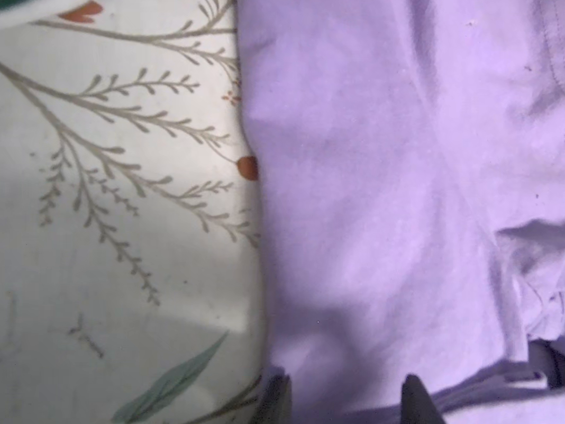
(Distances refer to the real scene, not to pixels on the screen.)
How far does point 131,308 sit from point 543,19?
221 millimetres

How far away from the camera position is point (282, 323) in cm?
10.1

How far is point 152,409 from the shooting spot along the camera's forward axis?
94 mm

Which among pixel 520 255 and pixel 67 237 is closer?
pixel 67 237

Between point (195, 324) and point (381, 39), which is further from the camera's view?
point (381, 39)

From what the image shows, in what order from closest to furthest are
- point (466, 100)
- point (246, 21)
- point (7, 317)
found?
point (7, 317) < point (246, 21) < point (466, 100)

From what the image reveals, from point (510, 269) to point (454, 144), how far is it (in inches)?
1.89

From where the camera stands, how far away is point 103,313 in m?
0.095

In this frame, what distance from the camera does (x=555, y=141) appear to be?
15.0 cm

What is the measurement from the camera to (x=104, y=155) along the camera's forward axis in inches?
4.01

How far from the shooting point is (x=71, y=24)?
0.347 feet

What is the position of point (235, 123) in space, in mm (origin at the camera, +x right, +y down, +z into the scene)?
(-14, -26, 114)

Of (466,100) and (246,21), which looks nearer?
(246,21)

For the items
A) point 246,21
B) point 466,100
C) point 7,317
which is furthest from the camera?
point 466,100

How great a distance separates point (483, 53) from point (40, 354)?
0.600ft

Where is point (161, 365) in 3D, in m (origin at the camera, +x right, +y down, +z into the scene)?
(-0.029, 0.035, 0.097)

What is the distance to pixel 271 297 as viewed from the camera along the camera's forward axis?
10.4cm

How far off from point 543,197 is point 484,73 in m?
0.058

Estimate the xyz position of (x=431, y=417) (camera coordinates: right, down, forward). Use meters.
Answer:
(0.032, 0.041, 0.074)

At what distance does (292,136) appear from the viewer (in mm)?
109

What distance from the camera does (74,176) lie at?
0.099 meters

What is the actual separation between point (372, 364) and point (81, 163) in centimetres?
9.3

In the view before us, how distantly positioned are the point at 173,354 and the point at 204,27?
9.1 centimetres
